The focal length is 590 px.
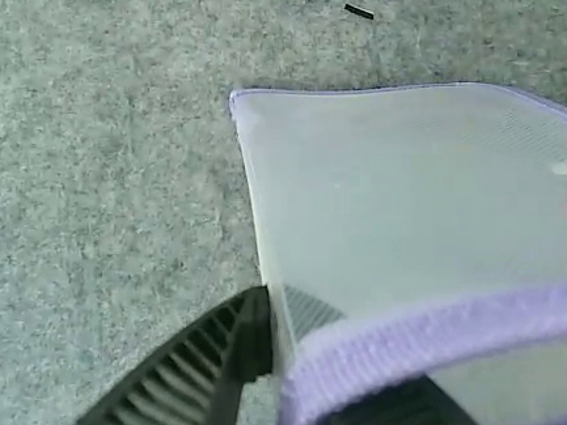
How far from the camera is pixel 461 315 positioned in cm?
9.9

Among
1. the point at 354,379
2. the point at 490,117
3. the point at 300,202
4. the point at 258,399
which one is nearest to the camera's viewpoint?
the point at 354,379

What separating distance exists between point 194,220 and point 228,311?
15.5 centimetres

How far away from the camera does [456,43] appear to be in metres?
0.285

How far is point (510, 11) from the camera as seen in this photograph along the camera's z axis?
0.286 metres

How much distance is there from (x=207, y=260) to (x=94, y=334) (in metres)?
0.062

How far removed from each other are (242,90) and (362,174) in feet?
0.381

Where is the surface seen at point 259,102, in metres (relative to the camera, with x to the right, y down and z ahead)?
(-0.010, -0.048, 0.257)

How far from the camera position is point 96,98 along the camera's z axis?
11.37 inches

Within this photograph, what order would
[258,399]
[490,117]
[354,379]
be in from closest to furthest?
1. [354,379]
2. [490,117]
3. [258,399]

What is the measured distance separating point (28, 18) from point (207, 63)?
0.089 meters

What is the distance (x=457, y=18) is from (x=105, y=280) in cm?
21.1

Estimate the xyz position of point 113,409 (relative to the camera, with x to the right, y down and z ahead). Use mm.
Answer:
(-27, 31, 95)

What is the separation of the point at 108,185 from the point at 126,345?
0.076 metres

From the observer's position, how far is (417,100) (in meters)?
0.260

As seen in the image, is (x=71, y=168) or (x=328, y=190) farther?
(x=71, y=168)

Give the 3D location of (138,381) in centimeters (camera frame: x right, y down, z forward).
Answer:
(-2.5, 2.9, 10.4)

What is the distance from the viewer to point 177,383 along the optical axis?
0.103 meters

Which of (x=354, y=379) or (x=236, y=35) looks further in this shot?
(x=236, y=35)

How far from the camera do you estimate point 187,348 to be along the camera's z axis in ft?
0.377

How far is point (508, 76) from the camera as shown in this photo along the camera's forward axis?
283 mm

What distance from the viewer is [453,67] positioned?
0.284 metres

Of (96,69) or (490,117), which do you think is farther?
(96,69)
